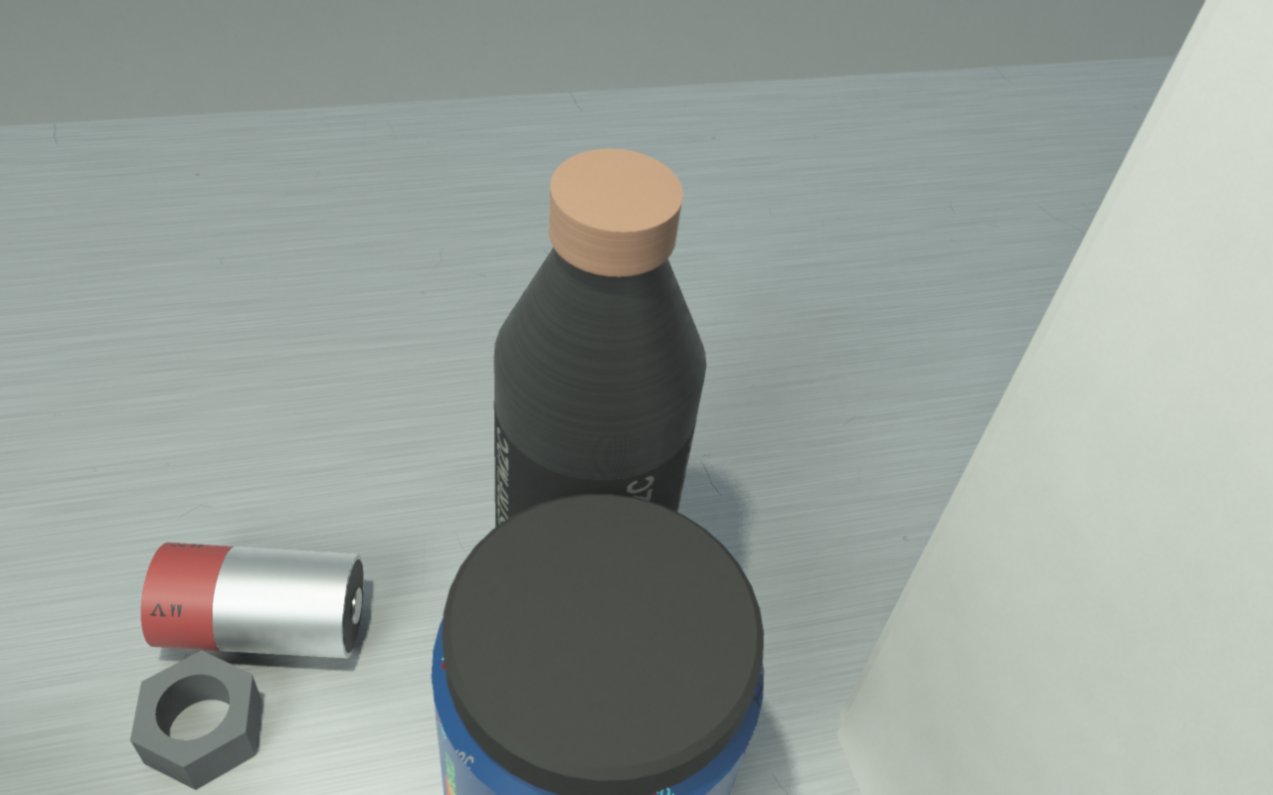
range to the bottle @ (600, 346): 258mm
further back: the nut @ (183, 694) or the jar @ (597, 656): the nut
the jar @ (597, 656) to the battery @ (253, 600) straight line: 140mm
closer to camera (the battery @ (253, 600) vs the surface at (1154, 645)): the surface at (1154, 645)
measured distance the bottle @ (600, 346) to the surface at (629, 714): 84mm
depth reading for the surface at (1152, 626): 201mm
